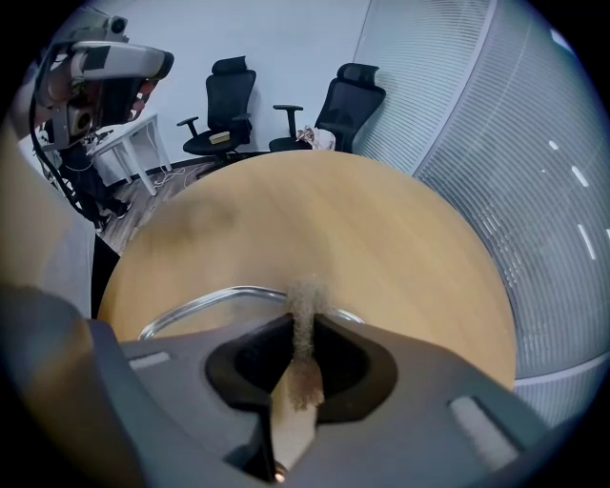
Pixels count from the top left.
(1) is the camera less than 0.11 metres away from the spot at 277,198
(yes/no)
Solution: no
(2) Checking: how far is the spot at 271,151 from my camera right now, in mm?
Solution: 952 millimetres
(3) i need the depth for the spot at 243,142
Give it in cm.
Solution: 108.1 centimetres
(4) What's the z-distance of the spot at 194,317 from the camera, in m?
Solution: 0.113 metres
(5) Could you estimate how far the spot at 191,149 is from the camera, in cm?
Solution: 85.8 centimetres
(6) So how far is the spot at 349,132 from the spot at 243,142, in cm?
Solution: 94.1 centimetres
